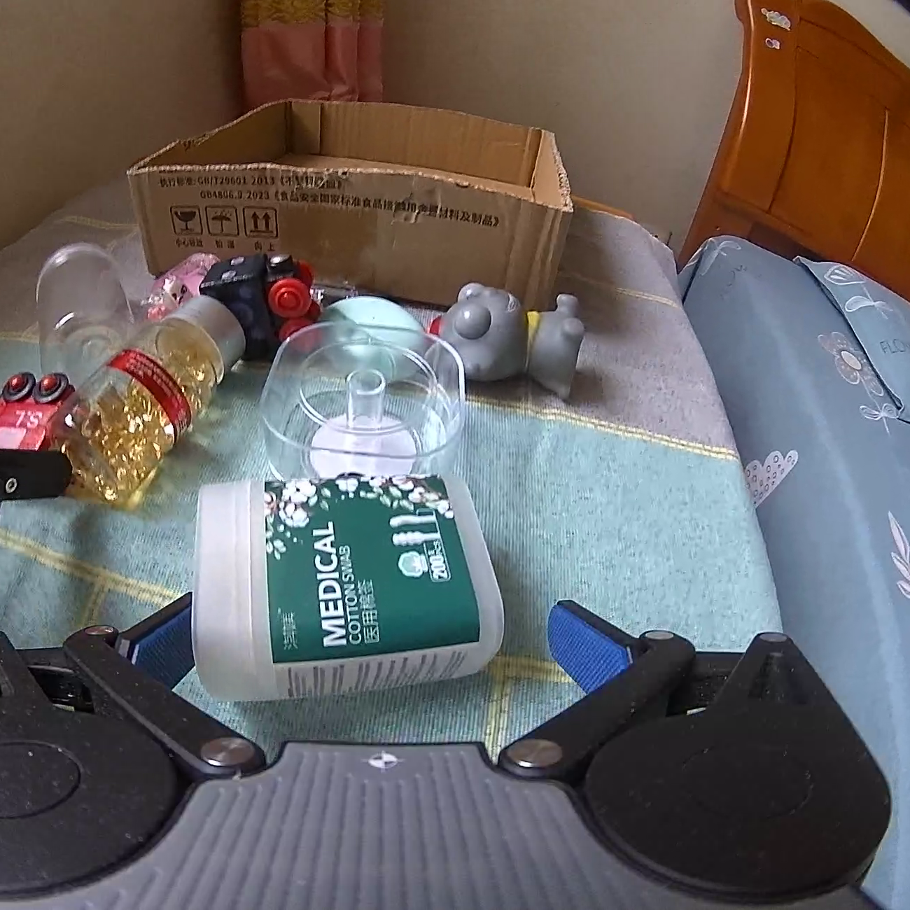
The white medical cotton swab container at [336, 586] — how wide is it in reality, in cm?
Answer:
8.2 centimetres
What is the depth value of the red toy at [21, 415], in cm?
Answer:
18.4 centimetres
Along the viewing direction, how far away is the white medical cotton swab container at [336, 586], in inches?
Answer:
5.3 inches
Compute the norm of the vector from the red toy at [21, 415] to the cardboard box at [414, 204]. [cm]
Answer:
21.2 centimetres
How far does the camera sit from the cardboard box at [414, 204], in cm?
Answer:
23.6 centimetres
